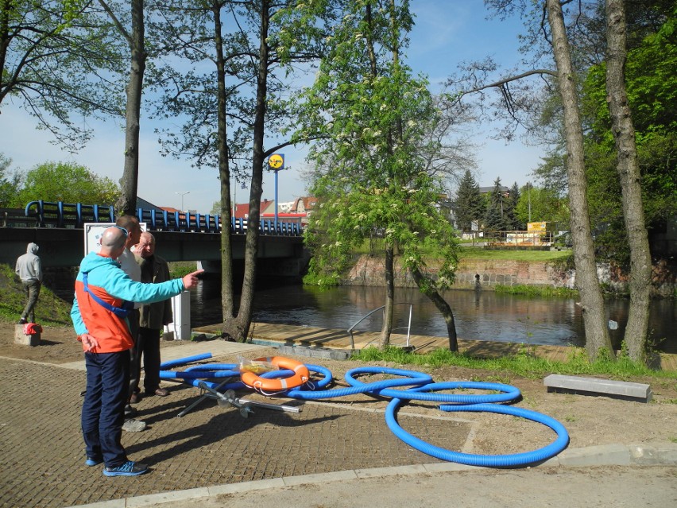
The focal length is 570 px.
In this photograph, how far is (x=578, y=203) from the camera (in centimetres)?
1050

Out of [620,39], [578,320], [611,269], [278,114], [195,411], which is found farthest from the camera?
[611,269]

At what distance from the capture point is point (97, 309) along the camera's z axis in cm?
443

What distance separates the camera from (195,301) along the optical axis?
36.6 meters

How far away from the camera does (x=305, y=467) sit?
4.67m

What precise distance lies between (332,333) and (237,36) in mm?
9724

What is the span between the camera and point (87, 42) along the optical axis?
53.3 feet

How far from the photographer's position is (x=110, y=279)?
437 centimetres

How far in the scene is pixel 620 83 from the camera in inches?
410

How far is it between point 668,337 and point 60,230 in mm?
23649

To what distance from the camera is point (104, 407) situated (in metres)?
4.46

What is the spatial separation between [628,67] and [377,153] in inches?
880

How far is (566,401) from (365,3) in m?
9.63

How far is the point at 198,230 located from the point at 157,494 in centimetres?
3241

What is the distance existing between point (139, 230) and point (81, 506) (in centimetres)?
277

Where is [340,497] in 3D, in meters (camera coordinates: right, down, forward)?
(0.01, 1.75, 4.12)

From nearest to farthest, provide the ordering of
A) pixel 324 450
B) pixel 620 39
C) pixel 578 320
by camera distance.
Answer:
1. pixel 324 450
2. pixel 620 39
3. pixel 578 320

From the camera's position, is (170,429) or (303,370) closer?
(170,429)

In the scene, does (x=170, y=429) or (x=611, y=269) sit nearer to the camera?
(x=170, y=429)

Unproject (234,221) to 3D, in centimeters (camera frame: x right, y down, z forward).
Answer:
(-803, -250, 4400)

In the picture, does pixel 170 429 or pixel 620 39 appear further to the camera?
pixel 620 39

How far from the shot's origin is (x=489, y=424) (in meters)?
5.68

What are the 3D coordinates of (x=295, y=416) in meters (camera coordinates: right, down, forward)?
(-0.45, 1.71, 6.00)
